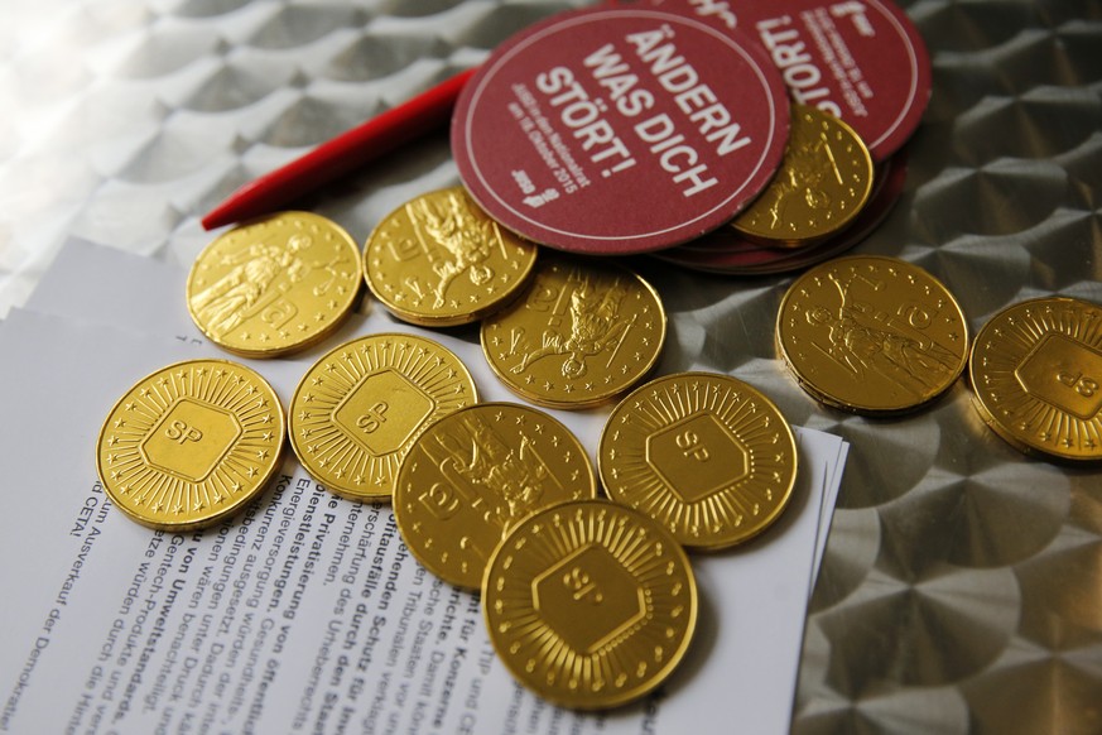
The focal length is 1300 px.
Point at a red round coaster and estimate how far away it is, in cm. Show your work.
Pixel: (619, 130)
Opposite edges: (452, 145), (788, 115)
Span in the image = √((788 - 452)² + (145 - 115)²) = 337 px
Physical span ≈ 9.4 cm
Depth = focal length · physical span / span in the image = 1300 · 9.4 / 337 = 36.3 cm
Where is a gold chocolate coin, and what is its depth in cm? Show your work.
Pixel: (588, 604)
Opposite edges: (487, 576), (692, 632)
Span in the image = √((692 - 487)² + (632 - 576)²) = 213 px
Physical span ≈ 5.0 cm
Depth = focal length · physical span / span in the image = 1300 · 5.0 / 213 = 30.5 cm
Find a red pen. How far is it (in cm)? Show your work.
Pixel: (341, 155)
Opposite edges: (205, 226), (472, 72)
Span in the image = √((472 - 205)² + (226 - 72)²) = 308 px
Physical span ≈ 8.8 cm
Depth = focal length · physical span / span in the image = 1300 · 8.8 / 308 = 37.1 cm
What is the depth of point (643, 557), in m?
0.308
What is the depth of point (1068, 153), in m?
0.371
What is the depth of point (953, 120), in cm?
37.9
